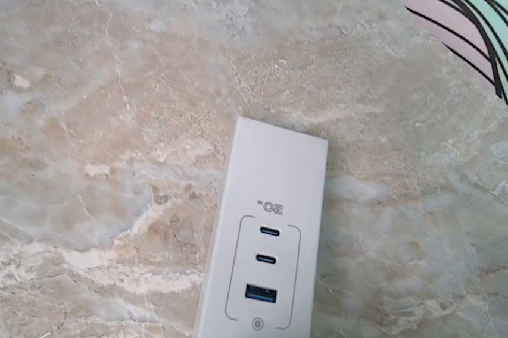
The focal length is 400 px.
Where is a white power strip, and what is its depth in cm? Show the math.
Pixel: (256, 297)
Endpoints: (204, 275), (314, 286)
Apparent size = √((314 − 204)² + (286 − 275)²) = 111 px
True size ≈ 4.6 cm
Depth = focal length × true size / apparent size = 400 × 4.6 / 111 = 16.6 cm
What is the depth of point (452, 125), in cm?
25.4
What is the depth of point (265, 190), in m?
0.178
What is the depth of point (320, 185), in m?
0.185
